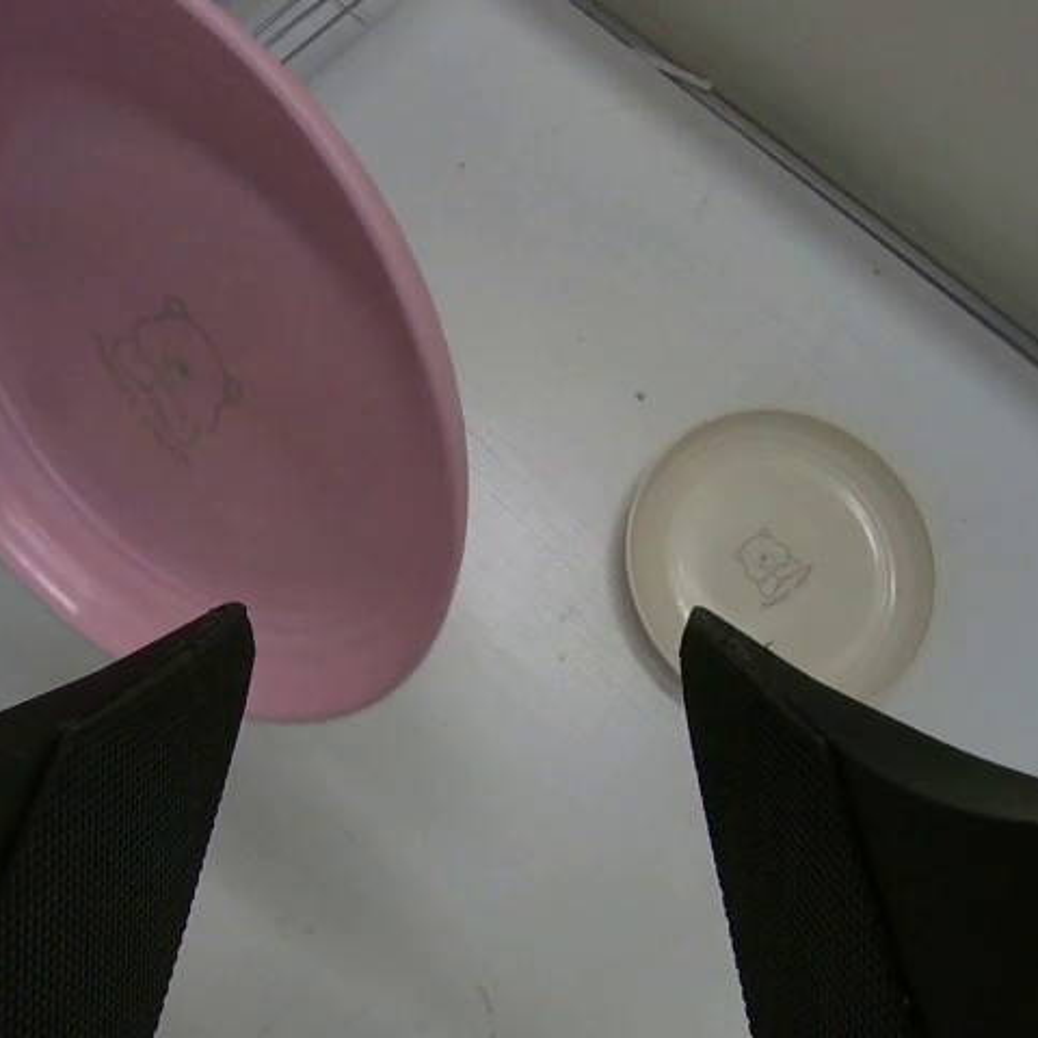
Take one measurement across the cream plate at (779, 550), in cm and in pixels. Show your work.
Physical span: about 20.0 cm
Edges: (630, 523), (935, 574)
Apparent span = sqrt((935 - 630)^2 + (574 - 523)^2) = 309 px
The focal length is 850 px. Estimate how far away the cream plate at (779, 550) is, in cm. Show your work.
Distance = focal length * physical span / apparent span = 850 * 20.0 / 309 = 55.0 cm
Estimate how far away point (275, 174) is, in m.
0.17
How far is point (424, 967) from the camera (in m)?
0.46
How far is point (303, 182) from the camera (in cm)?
16.2
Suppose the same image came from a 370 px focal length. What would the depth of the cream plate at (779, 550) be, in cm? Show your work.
Distance = focal length * physical span / apparent span = 370 * 20.0 / 309 = 23.9 cm
